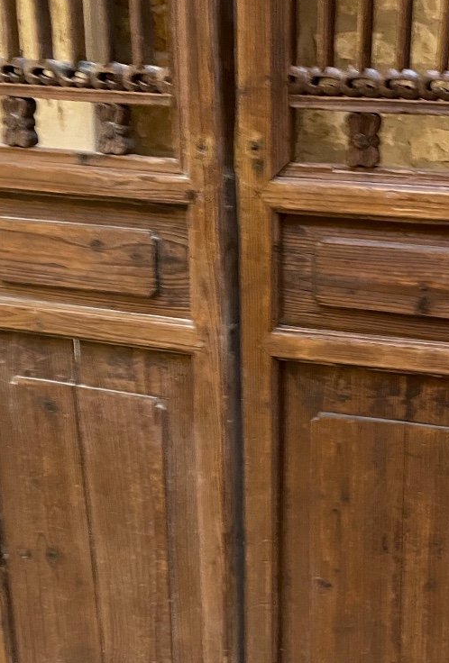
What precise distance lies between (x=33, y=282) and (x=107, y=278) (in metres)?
0.11

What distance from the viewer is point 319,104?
1.10 m

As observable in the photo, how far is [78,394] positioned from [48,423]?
74mm

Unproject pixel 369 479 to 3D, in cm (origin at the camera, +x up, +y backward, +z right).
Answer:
(-20, -121, 19)

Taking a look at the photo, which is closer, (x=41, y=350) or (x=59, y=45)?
(x=41, y=350)

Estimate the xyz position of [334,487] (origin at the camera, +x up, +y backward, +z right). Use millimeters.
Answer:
(-213, -1231, 149)

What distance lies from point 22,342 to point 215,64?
0.48m

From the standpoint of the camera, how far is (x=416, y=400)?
117 centimetres

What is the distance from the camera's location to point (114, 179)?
46.2 inches

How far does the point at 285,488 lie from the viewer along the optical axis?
126 centimetres

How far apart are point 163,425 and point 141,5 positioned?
1.78 feet

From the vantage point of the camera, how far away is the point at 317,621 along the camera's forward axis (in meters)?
1.30

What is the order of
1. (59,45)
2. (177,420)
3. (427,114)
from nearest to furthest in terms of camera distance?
(427,114) < (177,420) < (59,45)

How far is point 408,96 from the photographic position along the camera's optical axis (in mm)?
1065

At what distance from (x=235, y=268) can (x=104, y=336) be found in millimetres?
206

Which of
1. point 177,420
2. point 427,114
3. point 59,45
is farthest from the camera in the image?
point 59,45

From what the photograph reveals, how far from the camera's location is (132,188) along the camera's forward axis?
1170mm

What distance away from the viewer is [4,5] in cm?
119

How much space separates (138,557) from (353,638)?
0.34 m

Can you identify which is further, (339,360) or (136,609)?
(136,609)

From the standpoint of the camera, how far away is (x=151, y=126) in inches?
58.7

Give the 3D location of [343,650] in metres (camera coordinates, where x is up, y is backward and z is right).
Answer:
(-0.47, -1.30, 0.17)

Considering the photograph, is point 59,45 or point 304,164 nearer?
point 304,164
